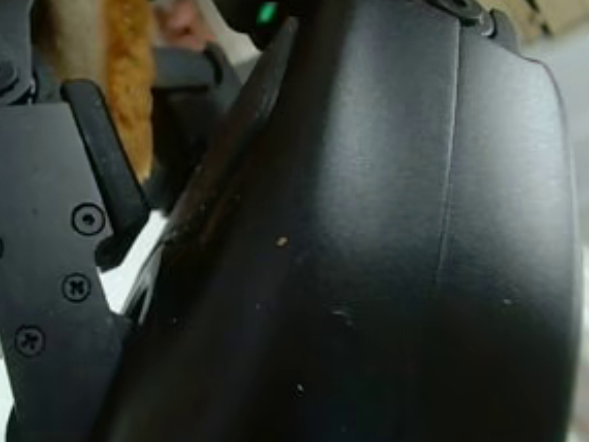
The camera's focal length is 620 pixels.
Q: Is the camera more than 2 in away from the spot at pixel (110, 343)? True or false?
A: true
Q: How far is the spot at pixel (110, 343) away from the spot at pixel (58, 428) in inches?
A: 0.4
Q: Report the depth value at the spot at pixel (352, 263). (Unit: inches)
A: 2.4
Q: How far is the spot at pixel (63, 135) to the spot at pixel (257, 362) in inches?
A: 1.5
